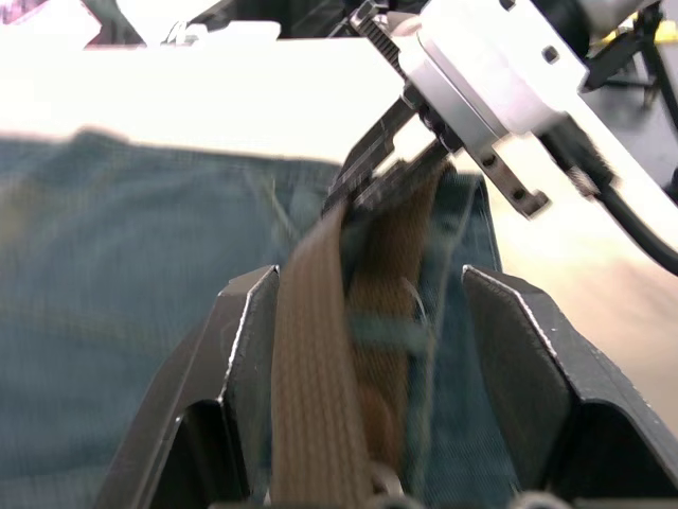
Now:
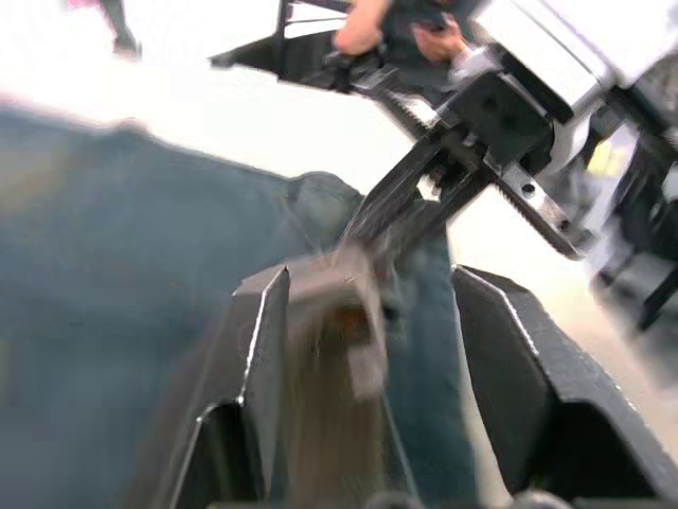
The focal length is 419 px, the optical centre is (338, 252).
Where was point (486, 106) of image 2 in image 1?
moved
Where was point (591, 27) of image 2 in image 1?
out of view
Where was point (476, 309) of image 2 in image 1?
on the gripper
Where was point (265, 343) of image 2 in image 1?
on the gripper
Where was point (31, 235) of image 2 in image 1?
out of view
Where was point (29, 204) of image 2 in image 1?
out of view
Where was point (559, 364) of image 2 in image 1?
on the gripper
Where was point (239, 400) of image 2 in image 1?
on the gripper
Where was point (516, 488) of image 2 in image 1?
on the gripper
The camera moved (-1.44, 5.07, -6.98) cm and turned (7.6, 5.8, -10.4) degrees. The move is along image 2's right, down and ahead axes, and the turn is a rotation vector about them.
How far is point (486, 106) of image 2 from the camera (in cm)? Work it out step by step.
Match in image 1: it moved, so can't triangulate
Depth by eye ≈ 15.9 cm
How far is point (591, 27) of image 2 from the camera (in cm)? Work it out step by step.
Match in image 1: out of view, so can't triangulate
Depth by eye ≈ 12.0 cm
